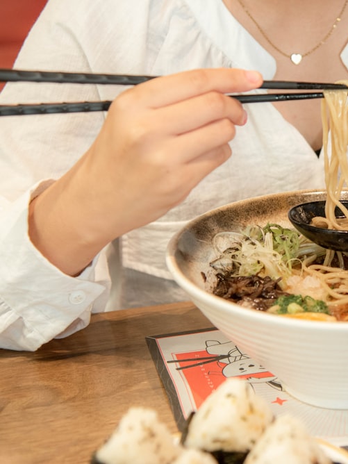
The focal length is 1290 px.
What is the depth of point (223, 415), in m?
0.726
